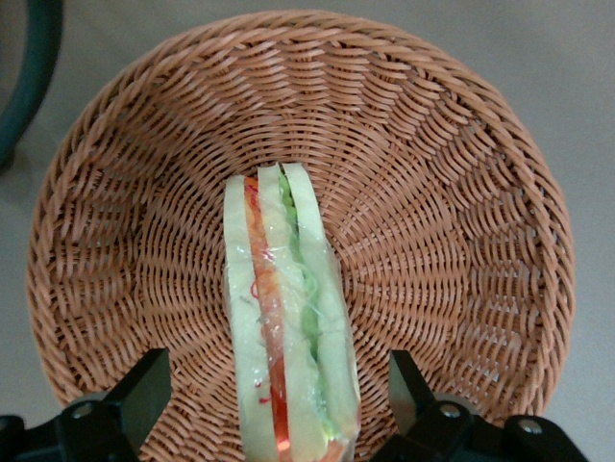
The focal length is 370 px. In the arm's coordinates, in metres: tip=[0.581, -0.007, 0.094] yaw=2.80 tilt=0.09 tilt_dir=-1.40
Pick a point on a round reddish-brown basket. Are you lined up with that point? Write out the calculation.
Round reddish-brown basket: pixel (445, 216)
Where the gripper would land: (282, 355)
Error right in the picture ~ 0.094 m
Error up in the picture ~ 0.058 m
Picture right, in the arm's axes = (cos(yaw), sin(yaw)) = (cos(2.80), sin(2.80)) = (-0.942, 0.335)
Picture up, in the arm's axes = (-sin(yaw), cos(yaw)) = (-0.335, -0.942)
Move = error right * picture right + error up * picture up = 0.094 * (-0.942, 0.335) + 0.058 * (-0.335, -0.942) = (-0.108, -0.023) m
Target = tip + move = (0.581, -0.007) + (-0.108, -0.023) = (0.473, -0.030) m
Length of the move = sqrt((-0.108)**2 + (-0.023)**2) = 0.110 m
Lined up (within 0.02 m)? 0.110 >= 0.02, so no
